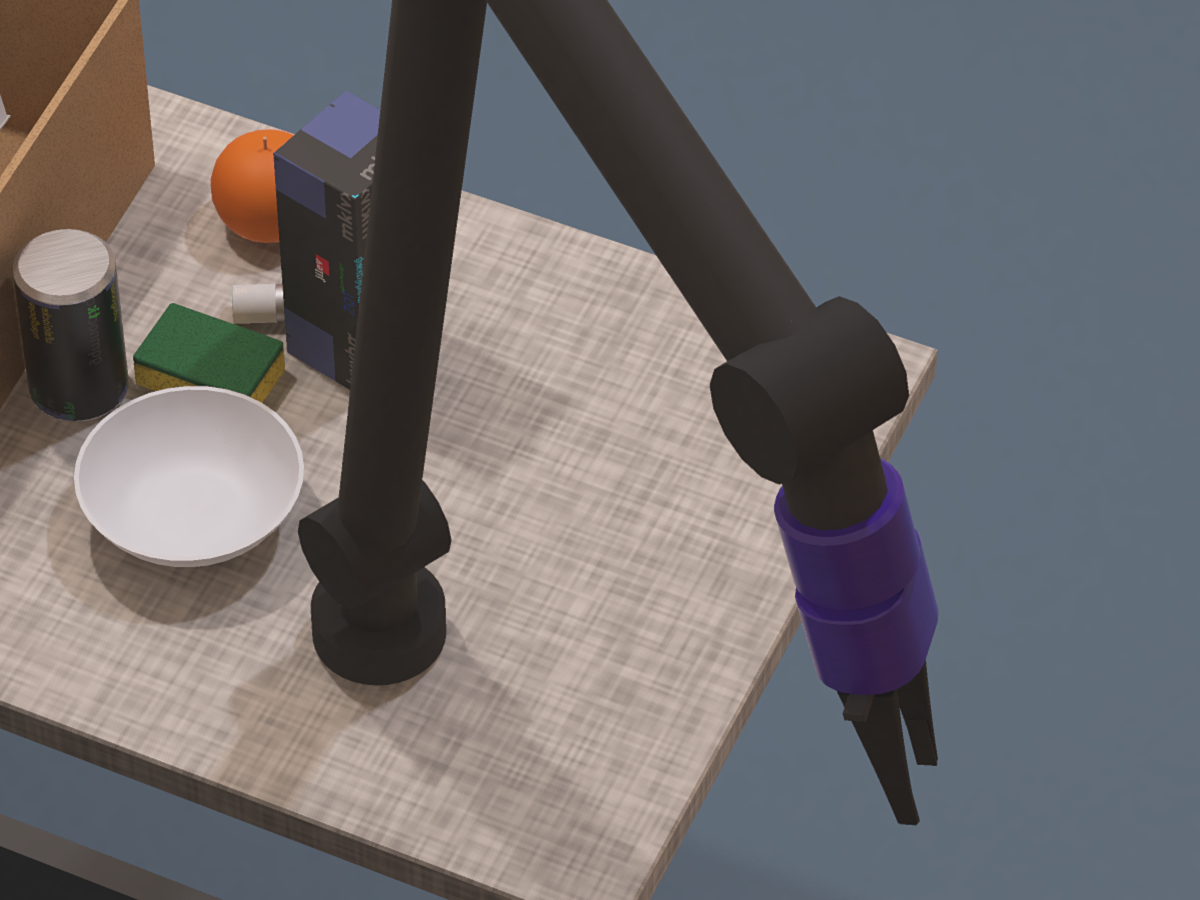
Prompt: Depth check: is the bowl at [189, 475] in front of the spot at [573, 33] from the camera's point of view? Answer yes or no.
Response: No.

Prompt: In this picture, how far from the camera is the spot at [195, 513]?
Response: 2.89 meters.

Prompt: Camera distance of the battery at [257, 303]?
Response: 2.99 meters.

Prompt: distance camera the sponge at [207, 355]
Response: 2.95 meters.

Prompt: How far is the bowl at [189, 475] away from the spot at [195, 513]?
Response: 0.03 meters.

